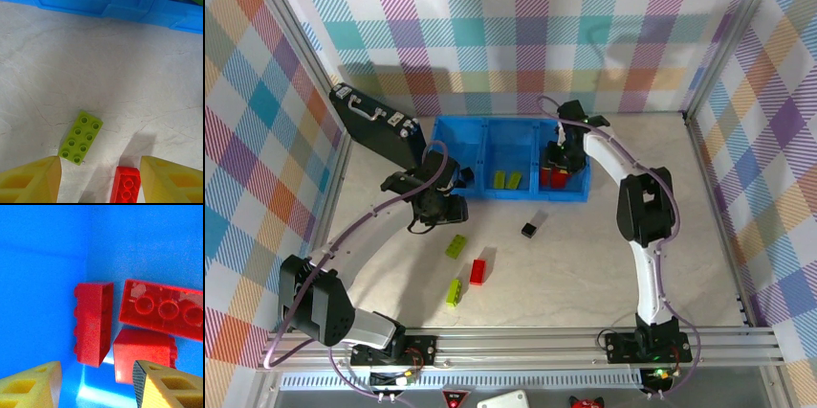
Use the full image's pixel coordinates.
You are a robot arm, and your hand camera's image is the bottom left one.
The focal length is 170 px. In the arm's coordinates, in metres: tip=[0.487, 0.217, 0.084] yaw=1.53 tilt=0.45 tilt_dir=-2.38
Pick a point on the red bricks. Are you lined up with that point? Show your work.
Red bricks: pixel (173, 311)
Where the gripper would land: (111, 348)
Gap right in the image ≈ 0.041 m
Gap up in the image ≈ 0.028 m
Image right, in the arm's axes = (cos(yaw), sin(yaw)) = (cos(1.53), sin(1.53)) = (0.041, 0.999)
Image up, in the arm's axes = (-sin(yaw), cos(yaw)) = (-0.999, 0.041)
Move = gap right · image right + gap up · image up = 0.041 · (0.041, 0.999) + 0.028 · (-0.999, 0.041) = (-0.026, 0.042) m
New position = tip + move = (0.487, 0.217) + (-0.026, 0.042) = (0.461, 0.259) m
Length of the move = √((-0.026)² + 0.042²) = 0.049 m
Lined up (within 0.02 m)? 0.049 ≥ 0.02, so no
